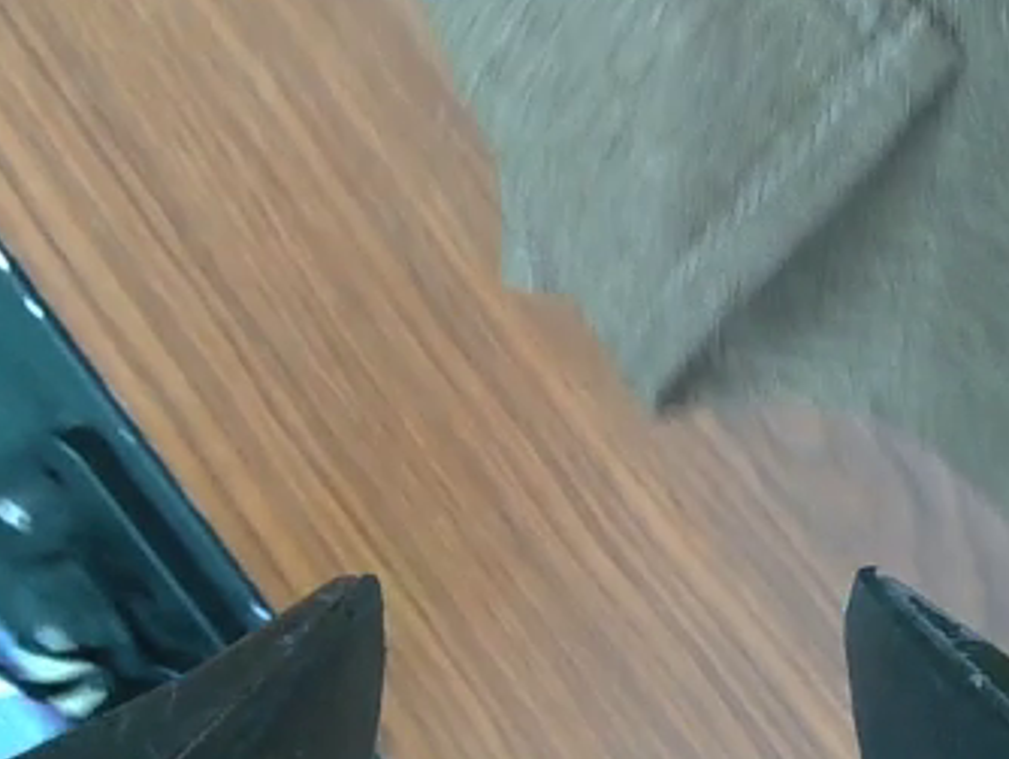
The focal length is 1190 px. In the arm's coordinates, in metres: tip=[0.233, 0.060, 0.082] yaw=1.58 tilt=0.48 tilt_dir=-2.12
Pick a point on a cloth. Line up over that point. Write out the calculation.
Cloth: pixel (992, 83)
Going straight down, the gripper lands at: (791, 325)
Error right in the image: about 0.026 m
Error up in the image: about 0.046 m
Image right, in the arm's axes = (cos(yaw), sin(yaw)) = (cos(1.58), sin(1.58)) = (-0.009, 1.000)
Image up, in the arm's axes = (-sin(yaw), cos(yaw)) = (-1.000, -0.009)
Move = error right * image right + error up * image up = 0.026 * (-0.009, 1.000) + 0.046 * (-1.000, -0.009) = (-0.046, 0.026) m
New position = tip + move = (0.233, 0.060) + (-0.046, 0.026) = (0.187, 0.086) m
Distance to move = sqrt((-0.046)^2 + 0.026^2) = 0.053 m
Lined up before the move (within 0.02 m)? 0.053 >= 0.02, so no
